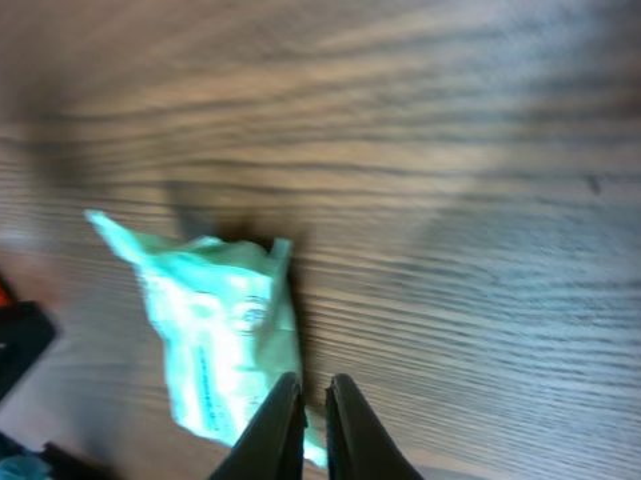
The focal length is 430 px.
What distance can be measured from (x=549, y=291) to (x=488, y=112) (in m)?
0.054

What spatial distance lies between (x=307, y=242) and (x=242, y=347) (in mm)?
45

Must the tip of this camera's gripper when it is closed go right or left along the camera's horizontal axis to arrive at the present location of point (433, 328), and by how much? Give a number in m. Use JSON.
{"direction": "right", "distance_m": 0.041}

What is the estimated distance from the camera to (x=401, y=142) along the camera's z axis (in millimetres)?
125

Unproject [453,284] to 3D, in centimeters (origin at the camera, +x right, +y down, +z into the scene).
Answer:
(4.2, 1.4, 13.9)

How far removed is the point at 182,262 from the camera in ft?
0.492

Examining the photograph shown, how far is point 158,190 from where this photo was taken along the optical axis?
0.622 ft

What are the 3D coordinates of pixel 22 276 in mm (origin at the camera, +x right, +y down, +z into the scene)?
(-226, 28, 321)

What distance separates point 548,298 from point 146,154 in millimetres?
160

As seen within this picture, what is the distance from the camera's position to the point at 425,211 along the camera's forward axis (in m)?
0.132

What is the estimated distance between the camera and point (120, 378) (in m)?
0.313

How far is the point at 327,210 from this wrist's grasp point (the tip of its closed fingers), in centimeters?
7.1

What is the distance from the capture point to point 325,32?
12.1 centimetres

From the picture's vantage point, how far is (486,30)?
0.102 meters

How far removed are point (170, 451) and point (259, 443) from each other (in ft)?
1.046

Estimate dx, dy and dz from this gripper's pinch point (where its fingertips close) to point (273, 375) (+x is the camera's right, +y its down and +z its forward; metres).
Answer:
(-0.016, 0.017, 0.070)

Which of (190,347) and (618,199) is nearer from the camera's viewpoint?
(618,199)

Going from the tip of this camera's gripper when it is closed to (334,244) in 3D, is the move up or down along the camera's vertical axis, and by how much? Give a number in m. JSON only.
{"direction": "up", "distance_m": 0.033}

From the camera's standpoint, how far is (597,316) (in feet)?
0.397

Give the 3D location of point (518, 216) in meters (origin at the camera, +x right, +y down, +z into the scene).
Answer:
(0.054, -0.006, 0.119)

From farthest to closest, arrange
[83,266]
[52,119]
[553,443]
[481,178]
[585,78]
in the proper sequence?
[83,266], [52,119], [553,443], [481,178], [585,78]

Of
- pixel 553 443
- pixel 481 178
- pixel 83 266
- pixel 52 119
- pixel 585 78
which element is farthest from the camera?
pixel 83 266

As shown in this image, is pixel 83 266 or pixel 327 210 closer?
pixel 327 210

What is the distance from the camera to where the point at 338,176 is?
14.1 centimetres

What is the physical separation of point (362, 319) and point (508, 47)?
10.3cm

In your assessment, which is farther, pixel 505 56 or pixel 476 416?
pixel 476 416

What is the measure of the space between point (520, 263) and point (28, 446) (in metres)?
0.730
